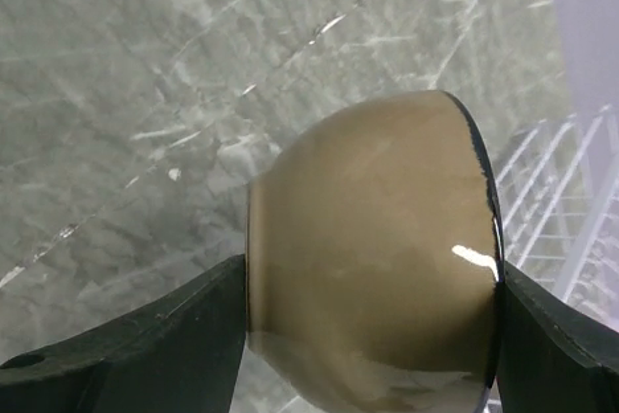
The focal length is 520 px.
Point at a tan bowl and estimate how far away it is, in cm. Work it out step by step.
Location: (373, 237)
Edges: (247, 265), (501, 265)
Apparent size = 501 − 247 = 254 px
True size ≈ 6.3 cm
Distance = focal length × true size / apparent size = 520 × 6.3 / 254 = 12.9 cm
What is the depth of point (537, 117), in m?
0.532
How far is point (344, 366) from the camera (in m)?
0.126
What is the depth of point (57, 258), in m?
0.186
